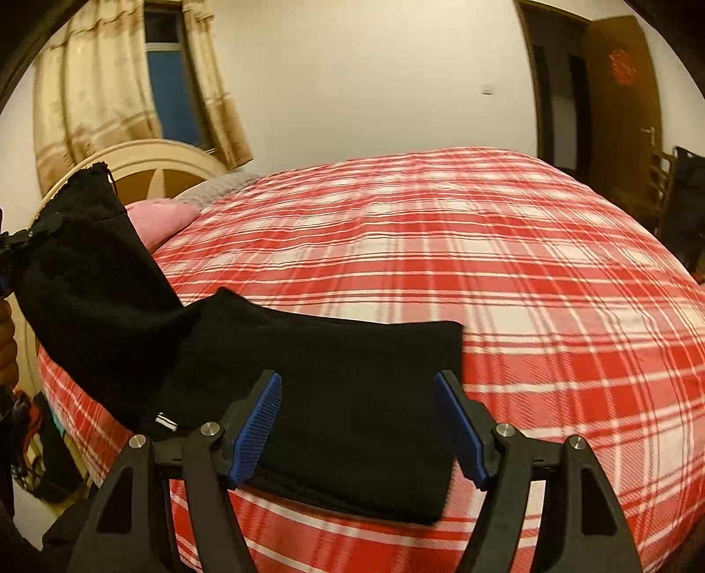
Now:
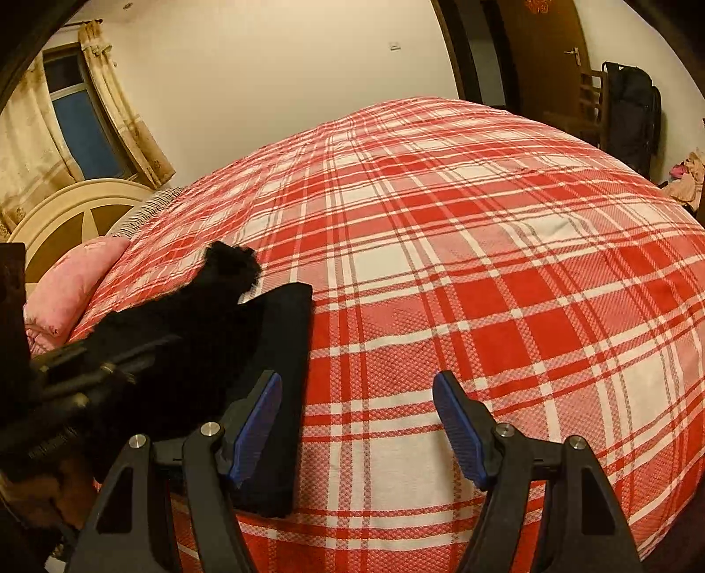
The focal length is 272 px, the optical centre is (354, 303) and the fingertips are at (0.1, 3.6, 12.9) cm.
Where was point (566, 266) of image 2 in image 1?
[636, 353]
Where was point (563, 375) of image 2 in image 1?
[627, 431]
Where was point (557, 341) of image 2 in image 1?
[626, 407]
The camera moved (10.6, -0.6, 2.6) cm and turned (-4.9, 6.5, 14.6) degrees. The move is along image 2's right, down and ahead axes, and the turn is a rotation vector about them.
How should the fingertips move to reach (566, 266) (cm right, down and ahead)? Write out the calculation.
Same point in image 1: (636, 353)
Lens distortion: too large to triangulate
Depth ≈ 16.3 cm
Right of the camera ≈ 16.5 cm
Down from the camera ≈ -2.9 cm
Offset = (right, down, depth) - fingertips = (16.5, -2.9, 16.3) - (0.1, 3.6, 12.9) = (16.4, -6.5, 3.4) cm
Would the fingertips close on that exact spot? no
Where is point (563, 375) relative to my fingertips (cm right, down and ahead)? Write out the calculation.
Same point in image 1: (627, 431)
Lens distortion: too large to triangulate
Depth ≈ 12.1 cm
Right of the camera ≈ 12.3 cm
Down from the camera ≈ 4.3 cm
Offset = (right, down, depth) - fingertips = (12.3, 4.3, 12.1) - (0.1, 3.6, 12.9) = (12.2, 0.7, -0.8) cm
Would the fingertips close on that exact spot? no
